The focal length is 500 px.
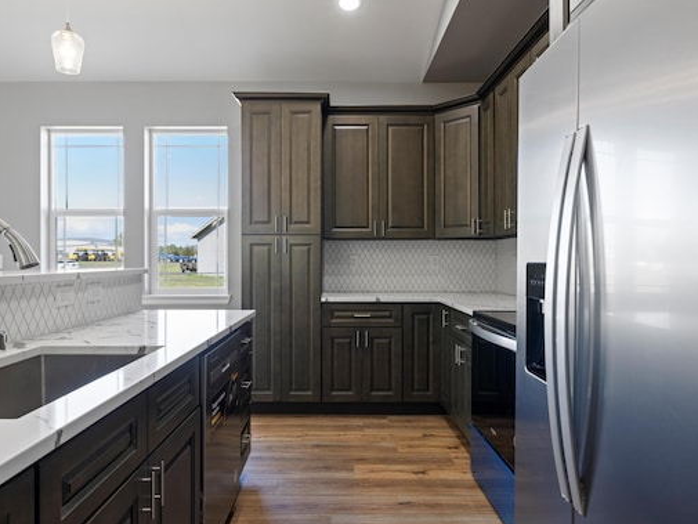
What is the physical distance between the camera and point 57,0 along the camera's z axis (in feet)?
12.3

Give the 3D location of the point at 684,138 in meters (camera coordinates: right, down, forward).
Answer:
(0.54, -0.20, 0.84)

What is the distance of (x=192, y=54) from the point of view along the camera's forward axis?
4.28m

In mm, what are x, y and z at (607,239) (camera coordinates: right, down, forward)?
(525, -45, 1048)

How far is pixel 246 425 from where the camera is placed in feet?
8.75

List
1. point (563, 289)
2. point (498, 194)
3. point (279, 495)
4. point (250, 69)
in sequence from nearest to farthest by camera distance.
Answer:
point (563, 289)
point (279, 495)
point (498, 194)
point (250, 69)

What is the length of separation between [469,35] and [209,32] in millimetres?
2043

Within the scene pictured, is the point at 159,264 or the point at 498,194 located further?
the point at 159,264

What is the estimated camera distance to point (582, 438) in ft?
3.67

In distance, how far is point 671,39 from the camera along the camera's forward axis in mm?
880

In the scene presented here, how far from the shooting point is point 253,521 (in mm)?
2321

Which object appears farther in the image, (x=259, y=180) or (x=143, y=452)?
(x=259, y=180)

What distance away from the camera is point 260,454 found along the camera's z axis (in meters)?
3.13

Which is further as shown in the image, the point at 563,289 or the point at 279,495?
the point at 279,495

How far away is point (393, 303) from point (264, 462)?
5.15ft

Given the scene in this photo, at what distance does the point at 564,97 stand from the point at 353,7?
300 centimetres

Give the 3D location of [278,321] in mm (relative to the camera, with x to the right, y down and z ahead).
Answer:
(-564, 473, 3967)

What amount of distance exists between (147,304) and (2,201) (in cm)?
165

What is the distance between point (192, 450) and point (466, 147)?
124 inches

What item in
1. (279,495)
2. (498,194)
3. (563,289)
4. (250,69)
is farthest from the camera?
(250,69)

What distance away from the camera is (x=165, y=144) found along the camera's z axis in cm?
465

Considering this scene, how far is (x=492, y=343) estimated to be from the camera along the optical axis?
7.89 feet

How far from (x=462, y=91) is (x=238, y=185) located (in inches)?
86.6
